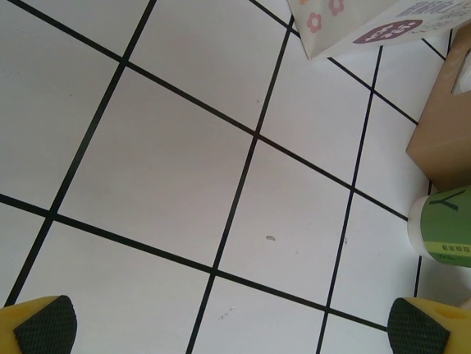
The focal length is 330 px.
Centering the tool tip on the green takeout coffee cup calls for a sideways translation of 17.9 cm right.
The approach depth from the fingertips to the green takeout coffee cup is about 15.6 cm.
